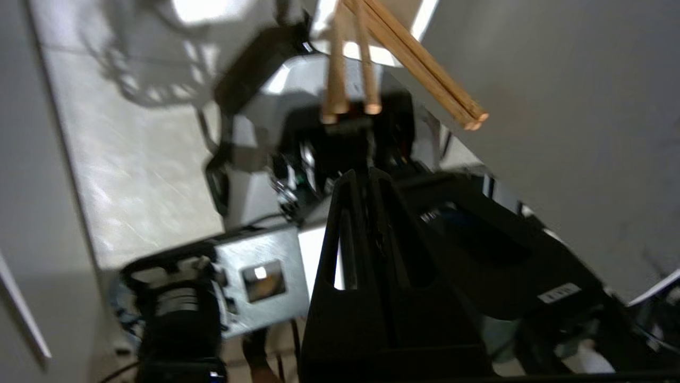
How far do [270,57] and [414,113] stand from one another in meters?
0.28

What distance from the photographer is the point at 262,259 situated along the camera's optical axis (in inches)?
16.85

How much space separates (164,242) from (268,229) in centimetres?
68.0

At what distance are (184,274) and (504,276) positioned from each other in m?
0.34

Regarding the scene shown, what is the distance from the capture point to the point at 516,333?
0.28m

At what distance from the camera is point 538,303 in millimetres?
287

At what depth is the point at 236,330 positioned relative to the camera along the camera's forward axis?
1.482 ft

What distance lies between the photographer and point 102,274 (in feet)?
3.30

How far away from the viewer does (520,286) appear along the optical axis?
0.996 ft

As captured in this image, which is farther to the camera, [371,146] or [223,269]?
[371,146]

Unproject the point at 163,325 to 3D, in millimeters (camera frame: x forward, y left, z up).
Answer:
(349, 175, -130)

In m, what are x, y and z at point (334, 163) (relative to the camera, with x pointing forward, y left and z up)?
(0.685, 0.005, 0.064)

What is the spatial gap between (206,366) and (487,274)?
10.98 inches

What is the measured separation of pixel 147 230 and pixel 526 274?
3.088 feet

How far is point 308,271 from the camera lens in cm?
44.7

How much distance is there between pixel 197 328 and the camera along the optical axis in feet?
1.17

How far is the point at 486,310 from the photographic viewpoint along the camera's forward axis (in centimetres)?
28.1

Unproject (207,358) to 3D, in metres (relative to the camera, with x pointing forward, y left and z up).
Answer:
(0.344, 0.129, -0.161)

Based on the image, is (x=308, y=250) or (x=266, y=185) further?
(x=266, y=185)

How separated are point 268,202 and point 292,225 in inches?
10.01

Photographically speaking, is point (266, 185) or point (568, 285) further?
point (266, 185)

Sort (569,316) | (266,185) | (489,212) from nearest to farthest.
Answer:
(569,316) → (489,212) → (266,185)

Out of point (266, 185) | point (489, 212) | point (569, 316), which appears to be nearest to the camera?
point (569, 316)
